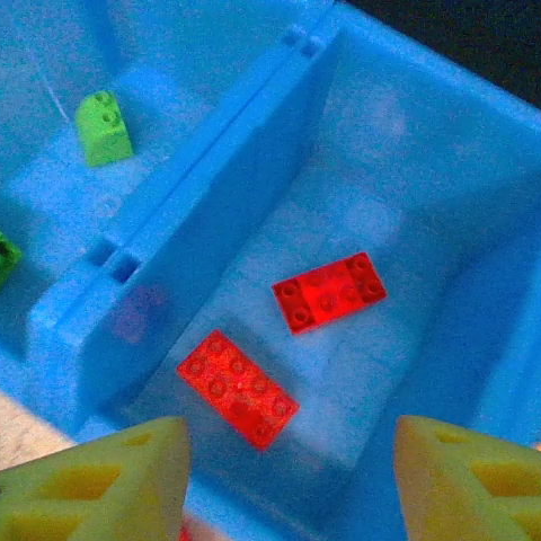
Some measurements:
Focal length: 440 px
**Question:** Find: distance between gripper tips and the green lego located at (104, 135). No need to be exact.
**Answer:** 0.24 m

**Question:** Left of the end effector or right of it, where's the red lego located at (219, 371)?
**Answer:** left

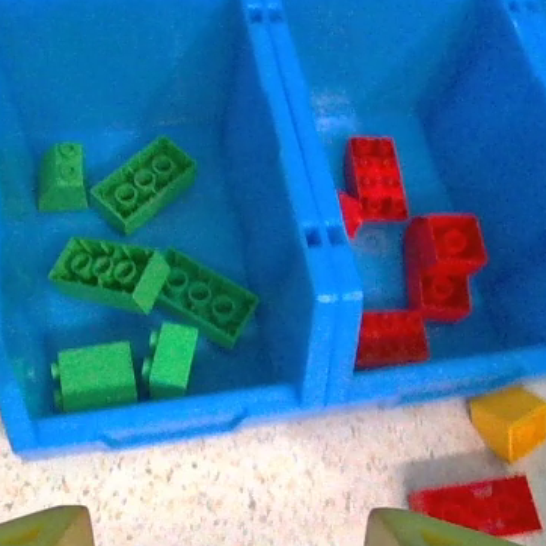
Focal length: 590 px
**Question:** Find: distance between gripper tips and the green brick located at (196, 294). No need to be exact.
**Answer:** 0.26 m

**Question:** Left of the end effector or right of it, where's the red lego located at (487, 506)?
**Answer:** right

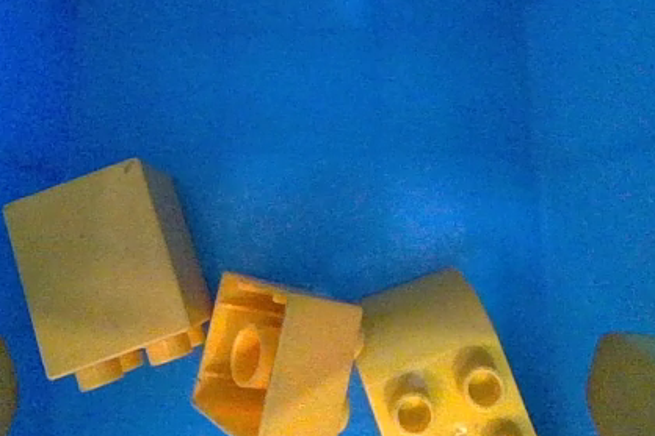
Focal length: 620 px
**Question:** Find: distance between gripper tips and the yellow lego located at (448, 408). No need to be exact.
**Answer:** 0.06 m

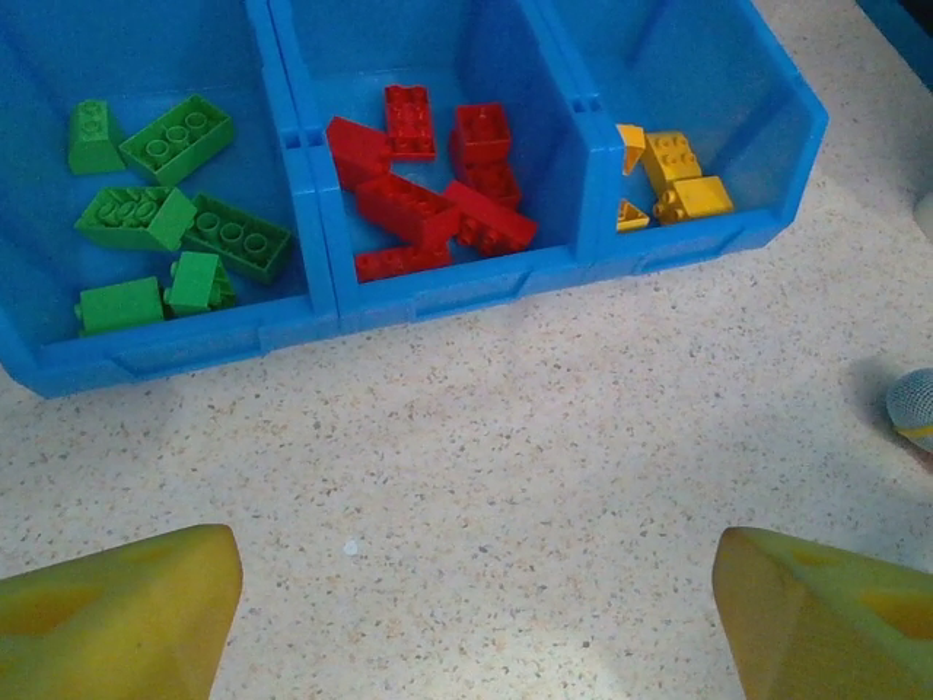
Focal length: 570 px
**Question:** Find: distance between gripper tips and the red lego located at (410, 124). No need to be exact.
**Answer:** 0.36 m

